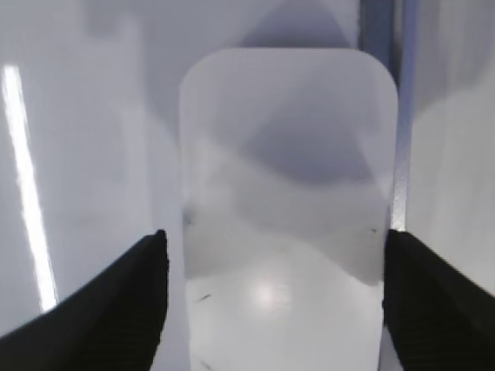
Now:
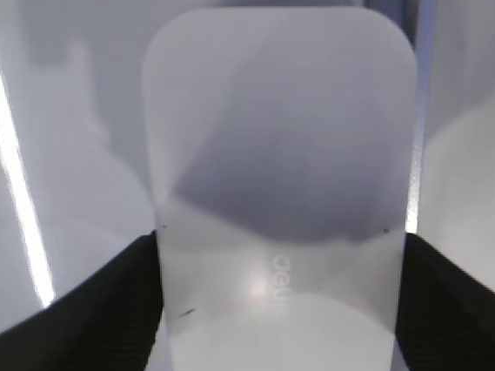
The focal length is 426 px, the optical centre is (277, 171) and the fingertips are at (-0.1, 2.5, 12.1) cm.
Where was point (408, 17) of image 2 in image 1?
[394, 57]
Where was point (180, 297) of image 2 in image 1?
[199, 283]
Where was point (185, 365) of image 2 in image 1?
[199, 347]
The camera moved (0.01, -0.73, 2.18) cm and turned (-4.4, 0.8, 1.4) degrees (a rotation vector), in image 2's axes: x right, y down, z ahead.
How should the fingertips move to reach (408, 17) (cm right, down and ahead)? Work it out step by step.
Same point in image 1: (394, 57)
Lens distortion: small
Without the rotation = (394, 57) rotated by (4.4, -0.8, -1.4) degrees = (387, 19)
Parallax in x = 387 - 408 = -21 px
Pixels from centre = 387 - 277 = 110 px
Depth = (focal length × move right - pixels from centre × move ahead) / parallax = (426 × 0.01 - 110 × 2.18) / (-21) = (4.26 - 239.8) / (-21) = -235.54 / (-21) = 11.2 cm
Right of the camera = (x - centre x) × depth / focal length = (408 - 277) × 11.2 / 426 = 3.4 cm
Down from the camera = (y - centre y) × depth / focal length = (17 - 171) × 11.2 / 426 = -4.0 cm
Offset = (right, down, depth) - fingertips = (3.4, -4.0, 11.2) - (-0.1, 2.5, 12.1) = (3.5, -6.5, -0.9) cm
Between the fingers? no
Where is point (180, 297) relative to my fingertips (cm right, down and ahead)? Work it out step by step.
Same point in image 1: (199, 283)
Lens distortion: small
Without the rotation = (199, 283) rotated by (4.4, -0.8, -1.4) degrees = (197, 251)
Parallax in y = 251 - 297 = -46 px
Pixels from centre = 251 - 171 = 80 px
Depth = (focal length × move down - pixels from centre × move ahead) / parallax = (426 × (-0.73) - 80 × 2.18) / (-46) = (-310.98 - 174.4) / (-46) = -485.38 / (-46) = 10.6 cm
Right of the camera = (x - centre x) × depth / focal length = (180 - 277) × 10.6 / 426 = -2.4 cm
Down from the camera = (y - centre y) × depth / focal length = (297 - 171) × 10.6 / 426 = 3.1 cm
Offset = (right, down, depth) - fingertips = (-2.4, 3.1, 10.6) - (-0.1, 2.5, 12.1) = (-2.3, 0.6, -1.5) cm
Between the fingers? maybe
